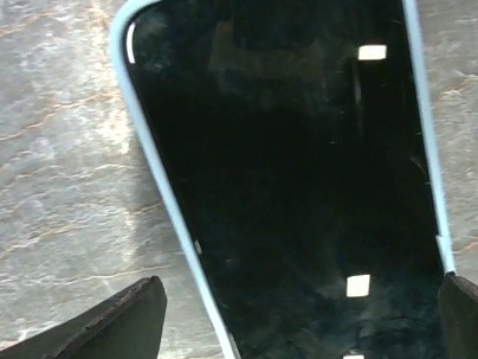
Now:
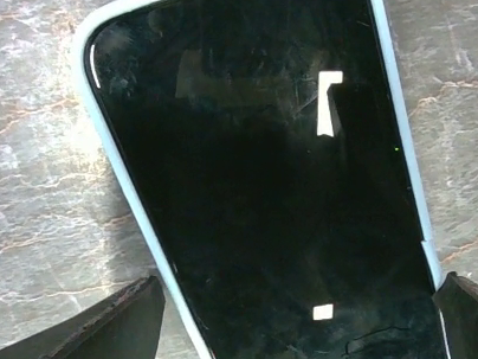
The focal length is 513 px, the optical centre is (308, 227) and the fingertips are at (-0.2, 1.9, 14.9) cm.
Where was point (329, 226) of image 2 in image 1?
[347, 216]
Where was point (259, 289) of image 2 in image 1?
[277, 272]
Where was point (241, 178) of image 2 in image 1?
[266, 170]
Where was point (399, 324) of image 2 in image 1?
[409, 314]
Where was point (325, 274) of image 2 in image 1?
[340, 261]
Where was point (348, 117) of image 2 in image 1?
[373, 110]
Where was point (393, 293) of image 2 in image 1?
[405, 283]
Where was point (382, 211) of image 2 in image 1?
[401, 201]
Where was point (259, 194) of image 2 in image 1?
[283, 186]
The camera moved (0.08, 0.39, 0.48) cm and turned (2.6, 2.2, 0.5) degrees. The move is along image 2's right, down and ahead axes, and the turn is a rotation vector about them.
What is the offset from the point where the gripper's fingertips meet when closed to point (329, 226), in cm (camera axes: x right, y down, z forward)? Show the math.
Match in image 1: (347, 216)
Lens distortion: small
Corrected for the turn = (347, 216) rotated by (-2.6, -2.2, -0.5) degrees = (327, 239)
Disparity in y = 239 - 226 = 13 px
Pixels from centre = 239 - 227 = 12 px
Depth = (focal length × move down - pixels from centre × move ahead) / disparity = (513 × 0.39 - 12 × 0.48) / 13 = (200.07 - 5.76) / 13 = 194.31 / 13 = 14.9 cm
Right of the camera = (x - centre x) × depth / focal length = (329 - 308) × 14.9 / 513 = 0.6 cm
Down from the camera = (y - centre y) × depth / focal length = (226 - 227) × 14.9 / 513 = 0.0 cm
Offset = (right, down, depth) - fingertips = (0.6, 0.0, 14.9) - (-0.2, 1.9, 14.9) = (0.8, -1.9, 0.0) cm
Between the fingers? maybe
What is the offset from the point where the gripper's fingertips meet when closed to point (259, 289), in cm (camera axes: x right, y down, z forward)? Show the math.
Match in image 1: (277, 272)
Lens distortion: small
Corrected for the turn = (277, 272) rotated by (-2.6, -2.2, -0.5) degrees = (257, 296)
Disparity in y = 296 - 289 = 7 px, too small to triangulate
Depth by eye ≈ 15.2 cm
Right of the camera = (x - centre x) × depth / focal length = (259 - 308) × 15.2 / 513 = -1.5 cm
Down from the camera = (y - centre y) × depth / focal length = (289 - 227) × 15.2 / 513 = 1.8 cm
Offset = (right, down, depth) - fingertips = (-1.5, 1.8, 15.2) - (-0.2, 1.9, 14.9) = (-1.3, -0.1, 0.3) cm
Between the fingers? yes
